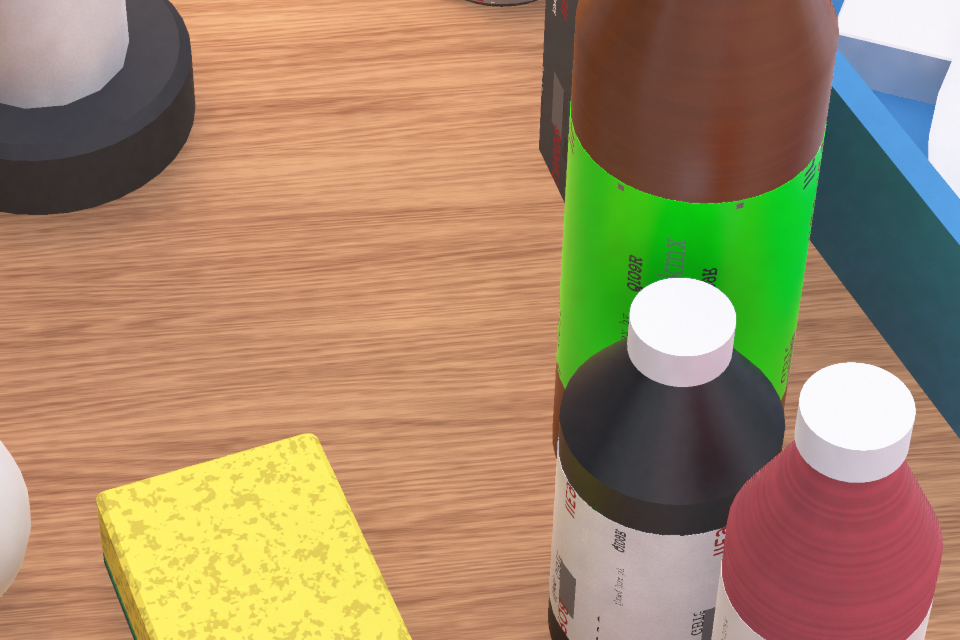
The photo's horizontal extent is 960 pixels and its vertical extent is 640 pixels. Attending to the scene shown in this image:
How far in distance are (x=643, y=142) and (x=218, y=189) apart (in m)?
0.264

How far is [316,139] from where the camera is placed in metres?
1.062

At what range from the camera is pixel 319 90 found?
1.080 meters

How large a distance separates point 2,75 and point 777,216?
1.012 feet

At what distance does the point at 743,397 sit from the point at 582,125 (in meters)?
0.093

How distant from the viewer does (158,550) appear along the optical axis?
2.916 ft

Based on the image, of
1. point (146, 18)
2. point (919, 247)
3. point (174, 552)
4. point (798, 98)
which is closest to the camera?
point (798, 98)

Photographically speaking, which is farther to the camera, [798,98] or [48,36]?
[48,36]

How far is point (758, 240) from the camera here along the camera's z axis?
0.849m

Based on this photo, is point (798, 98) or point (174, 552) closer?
point (798, 98)

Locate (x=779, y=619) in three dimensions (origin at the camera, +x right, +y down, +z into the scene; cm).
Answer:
(8.0, 8.0, 77.2)

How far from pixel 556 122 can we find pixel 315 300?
4.25 inches

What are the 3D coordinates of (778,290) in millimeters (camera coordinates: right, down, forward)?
(91, -9, 874)

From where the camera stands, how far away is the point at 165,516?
89.8 cm

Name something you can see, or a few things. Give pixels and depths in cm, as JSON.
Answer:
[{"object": "bottle", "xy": [655, 469], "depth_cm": 81.9}]

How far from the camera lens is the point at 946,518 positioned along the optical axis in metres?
0.947

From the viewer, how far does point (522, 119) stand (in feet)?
3.515

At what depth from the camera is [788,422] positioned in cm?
97.3
